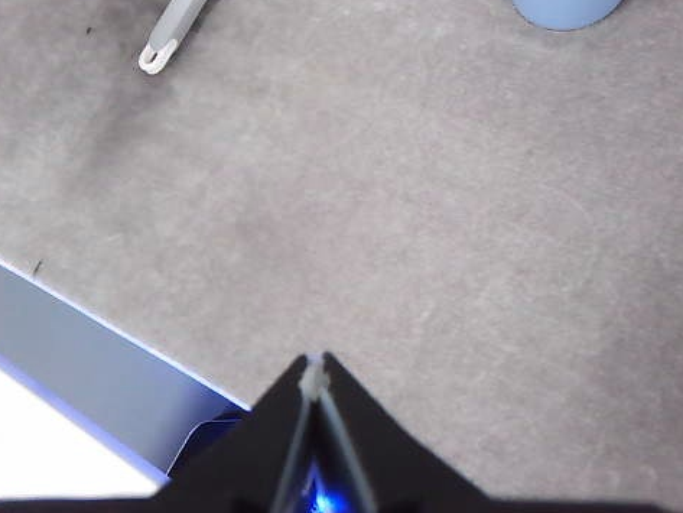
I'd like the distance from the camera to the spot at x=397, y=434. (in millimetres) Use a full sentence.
The estimated depth of the spot at x=397, y=434 from the camera is 98 millimetres.
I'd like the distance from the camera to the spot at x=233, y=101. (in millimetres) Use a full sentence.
The estimated depth of the spot at x=233, y=101 from the camera is 369 millimetres.
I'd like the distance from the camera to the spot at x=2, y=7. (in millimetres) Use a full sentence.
The estimated depth of the spot at x=2, y=7 from the camera is 442 millimetres.
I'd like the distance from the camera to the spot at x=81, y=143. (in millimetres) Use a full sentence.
The estimated depth of the spot at x=81, y=143 from the camera is 390 millimetres.
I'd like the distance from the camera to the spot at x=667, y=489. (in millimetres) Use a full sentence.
The estimated depth of the spot at x=667, y=489 from the camera is 263 millimetres.
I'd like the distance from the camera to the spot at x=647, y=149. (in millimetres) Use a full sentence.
The estimated depth of the spot at x=647, y=149 from the camera is 301 millimetres.
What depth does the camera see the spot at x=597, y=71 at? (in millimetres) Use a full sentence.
The distance between the camera and the spot at x=597, y=71 comes out to 317 millimetres.
